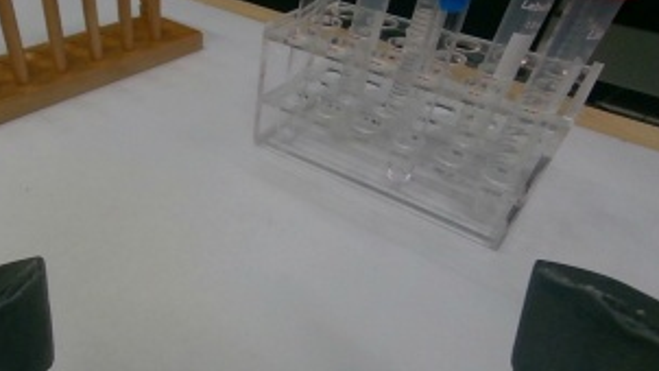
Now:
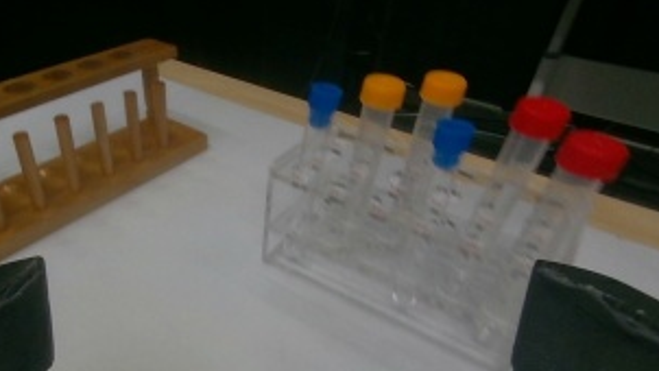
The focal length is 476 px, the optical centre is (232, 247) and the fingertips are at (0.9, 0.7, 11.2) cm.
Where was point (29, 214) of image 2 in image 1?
[11, 88]
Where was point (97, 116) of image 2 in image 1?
out of view
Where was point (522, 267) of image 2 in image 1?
[529, 129]
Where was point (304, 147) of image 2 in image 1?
[302, 13]
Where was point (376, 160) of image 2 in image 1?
[378, 20]
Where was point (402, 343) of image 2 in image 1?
[396, 217]
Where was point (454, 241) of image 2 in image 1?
[457, 106]
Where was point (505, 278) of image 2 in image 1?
[509, 142]
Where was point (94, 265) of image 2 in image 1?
[79, 139]
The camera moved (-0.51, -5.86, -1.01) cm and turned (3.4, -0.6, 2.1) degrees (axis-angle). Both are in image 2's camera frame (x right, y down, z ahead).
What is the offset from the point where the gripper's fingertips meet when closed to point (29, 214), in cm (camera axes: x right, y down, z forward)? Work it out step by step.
Same point in image 1: (11, 88)
Lens distortion: small
With the camera's turn undone = (11, 88) rotated by (-3.4, 0.6, -2.1) degrees = (16, 127)
Shift in y = 127 - 214 = -87 px
Pixels from centre = 127 - 247 = -120 px
Depth = (focal length * move down - pixels from centre * move ahead) / shift = (476 * (-5.86) - (-120) * (-1.01)) / (-87) = (-2789.36 - 121.2) / (-87) = -2910.56 / (-87) = 33.5 cm
Right of the camera = (x - centre x) * depth / focal length = (29 - 232) * 33.5 / 476 = -14.3 cm
Down from the camera = (y - centre y) * depth / focal length = (214 - 247) * 33.5 / 476 = -2.3 cm
From the fingertips = (right, down, depth) - fingertips = (-14.3, -2.3, 33.5) - (0.9, 0.7, 11.2) = (-15.2, -3.0, 22.3) cm
Between the fingers? no
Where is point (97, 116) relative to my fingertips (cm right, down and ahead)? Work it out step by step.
Same point in image 1: out of view, so can't triangulate
Estimated depth ≈ 33.6 cm
Right of the camera = (x - centre x) * depth / focal length = (97 - 232) * 33.6 / 476 = -9.5 cm
Down from the camera = (y - centre y) * depth / focal length = (116 - 247) * 33.6 / 476 = -9.2 cm
From the fingertips = (right, down, depth) - fingertips = (-9.5, -9.2, 33.6) - (0.9, 0.7, 11.2) = (-10.4, -9.9, 22.4) cm
Between the fingers? no
